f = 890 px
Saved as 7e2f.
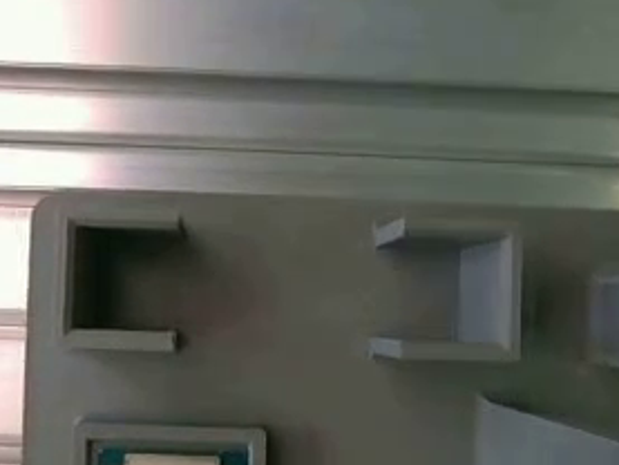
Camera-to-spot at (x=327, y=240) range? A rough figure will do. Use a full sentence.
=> Relative to the camera, the spot at (x=327, y=240) sits at a depth of 28 cm.
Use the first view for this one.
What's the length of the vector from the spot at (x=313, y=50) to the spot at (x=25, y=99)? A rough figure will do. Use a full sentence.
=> The distance from the spot at (x=313, y=50) to the spot at (x=25, y=99) is 9 cm.
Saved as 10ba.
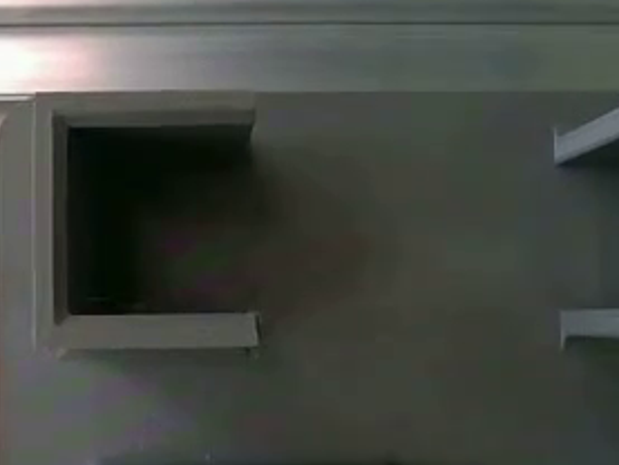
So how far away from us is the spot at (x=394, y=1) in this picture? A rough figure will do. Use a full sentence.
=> From where the picture was taken, the spot at (x=394, y=1) is about 19 cm away.
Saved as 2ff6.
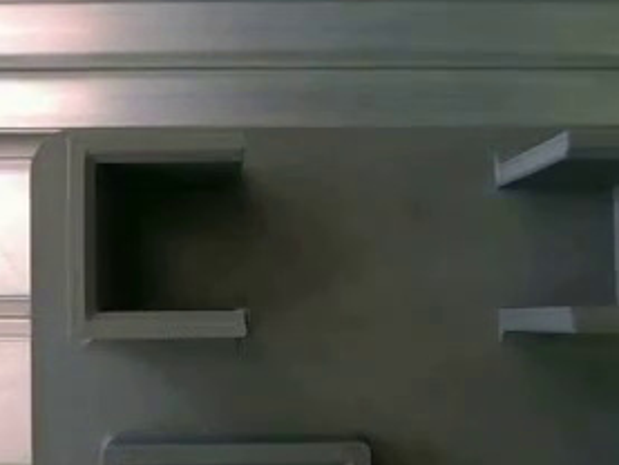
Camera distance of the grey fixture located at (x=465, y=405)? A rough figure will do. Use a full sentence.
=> From the viewpoint of this photo, the grey fixture located at (x=465, y=405) is 21 cm away.
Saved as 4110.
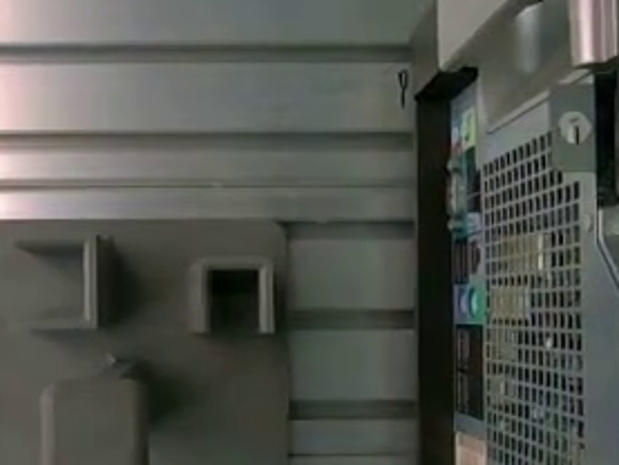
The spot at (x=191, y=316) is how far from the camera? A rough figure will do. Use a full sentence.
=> The camera sees the spot at (x=191, y=316) at a depth of 38 cm.
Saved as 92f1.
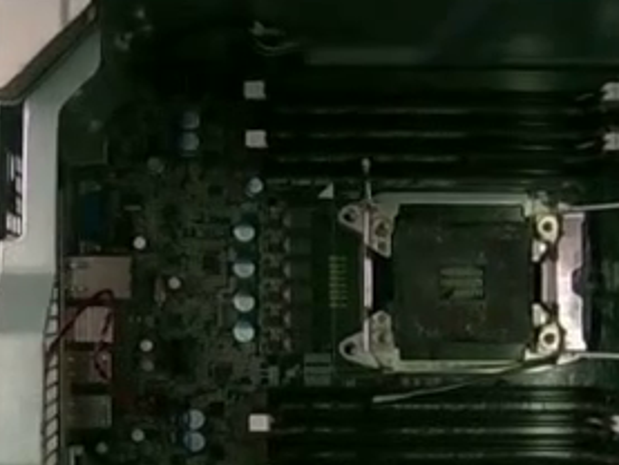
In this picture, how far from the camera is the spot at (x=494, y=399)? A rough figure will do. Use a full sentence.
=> The estimated depth of the spot at (x=494, y=399) from the camera is 38 cm.
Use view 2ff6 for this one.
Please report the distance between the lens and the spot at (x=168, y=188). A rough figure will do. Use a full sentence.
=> The distance from the camera to the spot at (x=168, y=188) is 20 cm.
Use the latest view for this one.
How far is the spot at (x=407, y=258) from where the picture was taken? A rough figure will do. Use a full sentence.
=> Measured from the camera, the spot at (x=407, y=258) is 38 cm away.
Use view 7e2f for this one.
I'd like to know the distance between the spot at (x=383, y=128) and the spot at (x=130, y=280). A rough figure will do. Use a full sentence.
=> The spot at (x=383, y=128) and the spot at (x=130, y=280) sit about 10 cm from each other.
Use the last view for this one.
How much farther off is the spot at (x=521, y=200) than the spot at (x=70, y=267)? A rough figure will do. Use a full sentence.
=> Compared with the spot at (x=70, y=267), the spot at (x=521, y=200) is farther from the lens by 5 cm.
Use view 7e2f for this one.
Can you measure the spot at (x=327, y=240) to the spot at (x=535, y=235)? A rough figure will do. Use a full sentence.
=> The real-world distance between the spot at (x=327, y=240) and the spot at (x=535, y=235) is approximately 7 cm.
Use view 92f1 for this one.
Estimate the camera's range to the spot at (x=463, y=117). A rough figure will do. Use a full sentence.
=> The picture puts the spot at (x=463, y=117) at a depth of 39 cm.
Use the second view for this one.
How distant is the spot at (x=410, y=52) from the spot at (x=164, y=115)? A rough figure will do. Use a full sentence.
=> A straight line from the spot at (x=164, y=115) to the spot at (x=410, y=52) would be 7 cm long.
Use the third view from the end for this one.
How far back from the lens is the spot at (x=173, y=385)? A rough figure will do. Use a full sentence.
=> Relative to the camera, the spot at (x=173, y=385) sits at a depth of 20 cm.
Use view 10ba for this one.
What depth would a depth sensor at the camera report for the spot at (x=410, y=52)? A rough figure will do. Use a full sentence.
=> The z-distance from the camera to the spot at (x=410, y=52) is 18 cm.
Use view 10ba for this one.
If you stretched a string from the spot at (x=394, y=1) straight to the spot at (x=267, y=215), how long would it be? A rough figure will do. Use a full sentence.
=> A string stretched from the spot at (x=394, y=1) to the spot at (x=267, y=215) would measure 5 cm.
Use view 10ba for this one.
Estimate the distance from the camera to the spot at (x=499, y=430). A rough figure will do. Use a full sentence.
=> The z-distance from the camera to the spot at (x=499, y=430) is 17 cm.
